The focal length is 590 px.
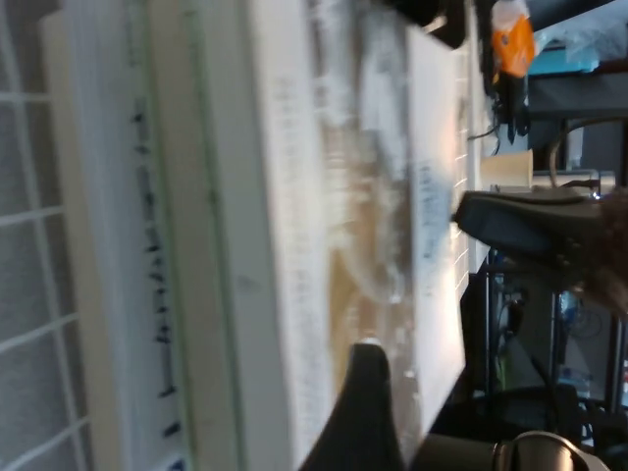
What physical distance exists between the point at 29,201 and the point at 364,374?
128 millimetres

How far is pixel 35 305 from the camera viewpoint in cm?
18.0

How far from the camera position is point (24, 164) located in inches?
6.98

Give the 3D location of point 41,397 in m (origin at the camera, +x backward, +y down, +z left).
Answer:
(-0.182, 0.047, 0.082)

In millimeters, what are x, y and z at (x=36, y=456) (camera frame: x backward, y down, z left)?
(-179, 64, 82)

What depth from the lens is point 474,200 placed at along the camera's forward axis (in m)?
0.356

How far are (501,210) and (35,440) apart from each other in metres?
0.271

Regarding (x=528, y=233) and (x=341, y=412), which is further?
(x=528, y=233)

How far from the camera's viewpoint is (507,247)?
35.1cm

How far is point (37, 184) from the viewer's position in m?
0.181

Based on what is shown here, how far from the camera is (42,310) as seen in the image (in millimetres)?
183

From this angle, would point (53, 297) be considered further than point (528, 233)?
No

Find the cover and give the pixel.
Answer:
(364, 196)

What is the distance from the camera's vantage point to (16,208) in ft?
0.572

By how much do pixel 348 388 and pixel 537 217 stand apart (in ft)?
0.920

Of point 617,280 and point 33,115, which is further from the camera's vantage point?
point 617,280

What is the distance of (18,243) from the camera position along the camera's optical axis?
175 millimetres
